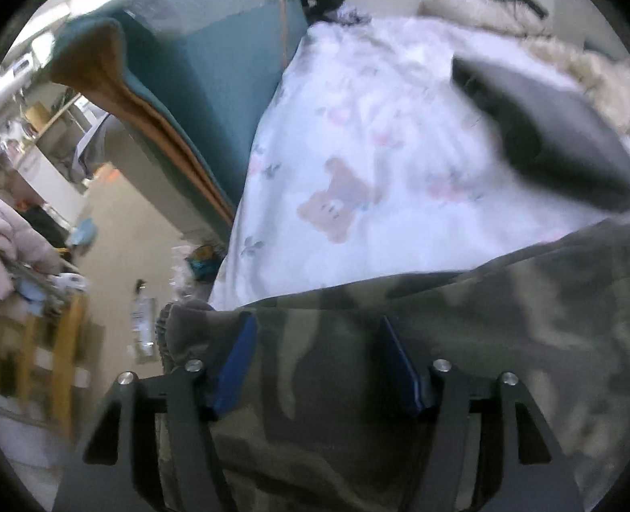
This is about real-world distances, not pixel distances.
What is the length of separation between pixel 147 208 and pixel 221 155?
1196 mm

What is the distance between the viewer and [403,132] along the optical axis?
0.199 m

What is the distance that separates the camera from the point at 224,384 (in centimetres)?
7.1

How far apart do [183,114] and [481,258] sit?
0.222m

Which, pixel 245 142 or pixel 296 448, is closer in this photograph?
pixel 296 448

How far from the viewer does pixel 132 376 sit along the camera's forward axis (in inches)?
2.44

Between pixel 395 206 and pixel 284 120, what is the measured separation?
0.134 meters

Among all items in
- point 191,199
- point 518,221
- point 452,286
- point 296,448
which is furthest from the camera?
point 191,199

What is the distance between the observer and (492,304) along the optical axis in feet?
0.330

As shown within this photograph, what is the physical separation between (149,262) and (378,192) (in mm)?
997

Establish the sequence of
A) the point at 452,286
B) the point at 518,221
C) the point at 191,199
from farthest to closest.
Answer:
the point at 191,199, the point at 518,221, the point at 452,286

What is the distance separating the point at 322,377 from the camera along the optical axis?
98mm

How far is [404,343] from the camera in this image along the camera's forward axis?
86 mm

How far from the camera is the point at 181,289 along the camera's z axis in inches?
23.67

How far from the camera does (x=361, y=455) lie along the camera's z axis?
0.269 ft

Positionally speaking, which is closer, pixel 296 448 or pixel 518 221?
pixel 296 448

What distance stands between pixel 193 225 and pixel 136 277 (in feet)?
1.632

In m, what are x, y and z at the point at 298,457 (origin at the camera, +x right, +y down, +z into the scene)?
(-0.008, 0.090, 0.083)

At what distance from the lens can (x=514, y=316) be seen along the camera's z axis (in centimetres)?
9.5

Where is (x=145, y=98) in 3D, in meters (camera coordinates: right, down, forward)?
(-0.100, -0.092, 0.097)

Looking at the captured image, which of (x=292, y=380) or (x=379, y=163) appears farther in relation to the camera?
(x=379, y=163)

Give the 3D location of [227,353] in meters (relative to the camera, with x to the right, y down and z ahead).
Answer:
(-0.032, 0.035, 0.080)

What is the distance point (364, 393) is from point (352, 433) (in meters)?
0.021
